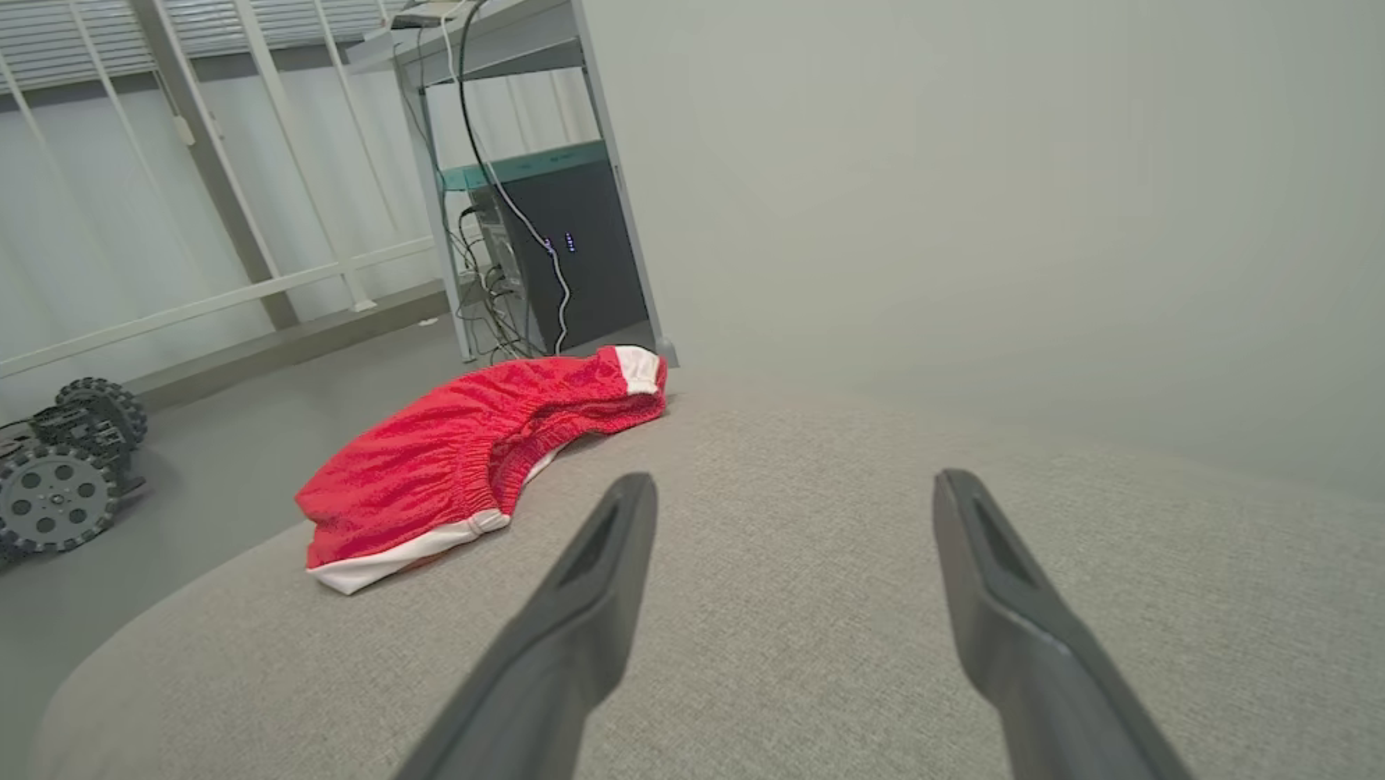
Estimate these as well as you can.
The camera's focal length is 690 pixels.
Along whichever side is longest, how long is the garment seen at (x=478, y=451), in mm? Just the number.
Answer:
246
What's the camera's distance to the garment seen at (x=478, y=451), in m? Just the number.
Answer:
0.403
